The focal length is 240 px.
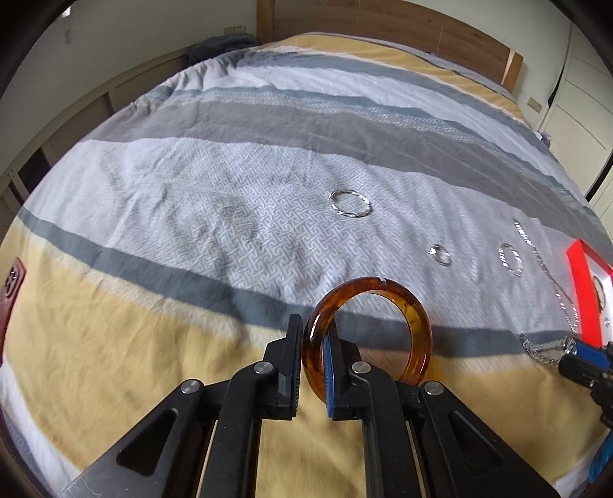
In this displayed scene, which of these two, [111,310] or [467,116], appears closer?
[111,310]

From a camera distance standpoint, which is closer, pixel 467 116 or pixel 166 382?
pixel 166 382

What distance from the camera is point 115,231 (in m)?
0.162

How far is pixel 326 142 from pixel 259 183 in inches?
4.49

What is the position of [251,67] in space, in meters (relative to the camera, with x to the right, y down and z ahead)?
(-0.202, -0.645, 0.574)

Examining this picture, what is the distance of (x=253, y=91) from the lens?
15.07 inches

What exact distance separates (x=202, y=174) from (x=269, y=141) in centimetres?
9.4

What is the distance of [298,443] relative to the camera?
105 mm

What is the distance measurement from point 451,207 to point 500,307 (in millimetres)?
116

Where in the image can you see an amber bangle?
(417, 318)

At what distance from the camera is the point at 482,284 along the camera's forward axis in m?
0.169

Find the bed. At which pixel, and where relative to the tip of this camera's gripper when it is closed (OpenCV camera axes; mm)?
[191, 161], offset (-137, -148, 96)

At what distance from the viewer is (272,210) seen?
19.5 centimetres

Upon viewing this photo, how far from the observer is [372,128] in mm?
308

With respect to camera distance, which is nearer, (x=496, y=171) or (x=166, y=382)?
(x=166, y=382)

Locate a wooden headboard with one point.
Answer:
(383,27)

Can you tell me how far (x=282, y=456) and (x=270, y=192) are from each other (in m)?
0.206

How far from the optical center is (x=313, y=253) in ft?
0.576

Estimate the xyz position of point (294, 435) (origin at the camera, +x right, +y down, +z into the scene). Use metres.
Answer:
(-0.010, 0.099, 0.108)

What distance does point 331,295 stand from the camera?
11.5 centimetres
